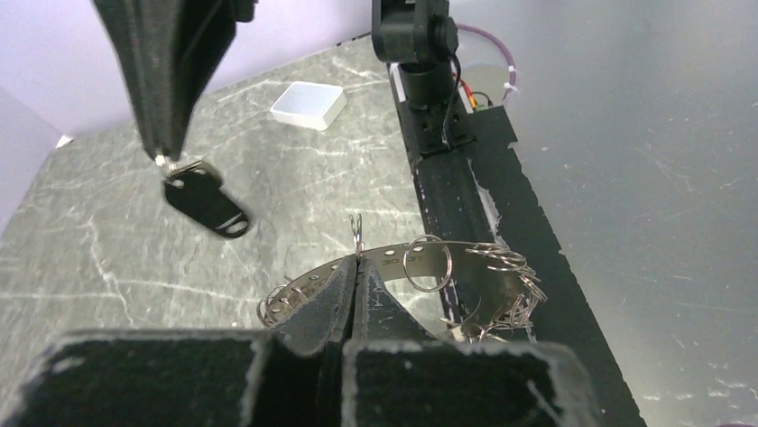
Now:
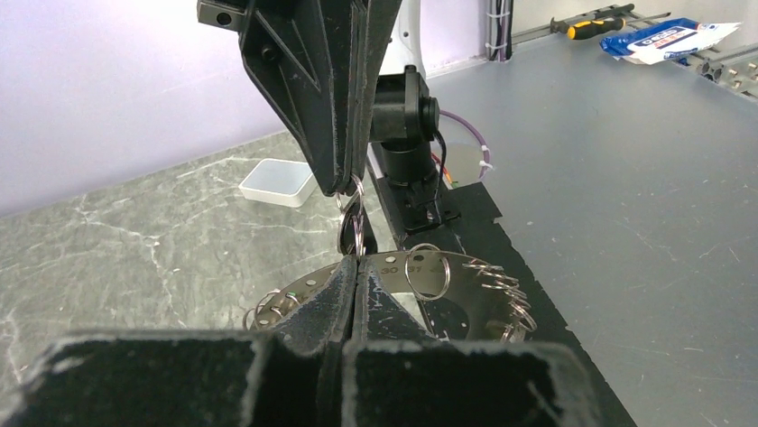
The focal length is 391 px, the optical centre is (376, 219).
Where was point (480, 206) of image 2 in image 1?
[497, 130]
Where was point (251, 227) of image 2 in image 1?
[280, 149]
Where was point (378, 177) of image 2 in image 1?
[401, 100]
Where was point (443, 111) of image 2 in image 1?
[471, 27]
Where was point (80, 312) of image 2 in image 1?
[141, 220]
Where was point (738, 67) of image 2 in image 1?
out of view
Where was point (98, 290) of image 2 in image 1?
[154, 202]
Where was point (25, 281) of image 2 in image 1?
[99, 193]
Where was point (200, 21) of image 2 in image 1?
moved
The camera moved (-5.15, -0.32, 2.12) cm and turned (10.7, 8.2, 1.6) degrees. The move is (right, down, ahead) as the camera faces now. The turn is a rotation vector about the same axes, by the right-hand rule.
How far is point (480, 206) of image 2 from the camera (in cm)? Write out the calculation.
Same point in image 1: (497, 130)
Lens distortion: small
Corrected for the turn = (497, 130) rotated by (-10.7, -8.2, -1.6) degrees = (434, 204)
Parallax in x = 434 - 480 = -46 px
Pixels from centre = 434 - 376 = 58 px
Depth = (focal length · move right - pixels from centre · move ahead) / parallax = (391 · (-5.15) - 58 · 2.12) / (-46) = (-2013.65 - 122.96) / (-46) = -2136.61 / (-46) = 46.4 cm
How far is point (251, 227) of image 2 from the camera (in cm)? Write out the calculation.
Same point in image 1: (280, 149)
Lens distortion: small
Corrected for the turn = (280, 149) rotated by (-10.7, -8.2, -1.6) degrees = (219, 225)
Parallax in x = 219 - 251 = -32 px
Pixels from centre = 219 - 376 = -157 px
Depth = (focal length · move right - pixels from centre · move ahead) / parallax = (391 · (-5.15) - (-157) · 2.12) / (-32) = (-2013.65 - (-332.84)) / (-32) = -1680.81 / (-32) = 52.5 cm
